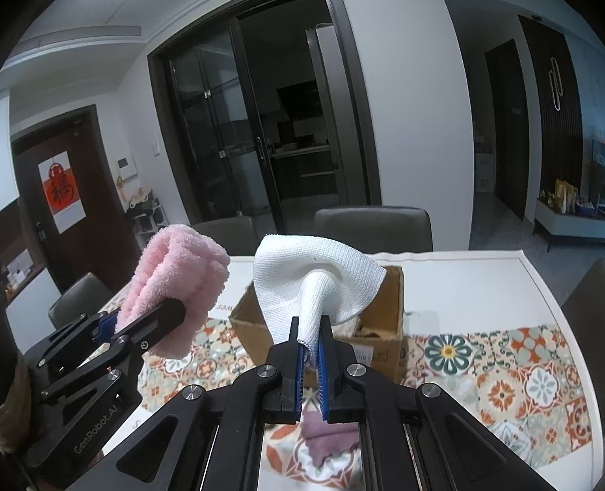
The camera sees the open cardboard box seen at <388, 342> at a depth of 0.2 meters.
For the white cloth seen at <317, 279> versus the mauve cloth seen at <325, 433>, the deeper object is the mauve cloth.
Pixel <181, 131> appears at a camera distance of 1.6 meters.
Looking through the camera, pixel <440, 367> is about 0.3 meters away.
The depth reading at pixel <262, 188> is 1.7 meters.
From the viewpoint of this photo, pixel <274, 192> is 1.7 meters away.
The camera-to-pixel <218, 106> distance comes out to 1.5 meters.
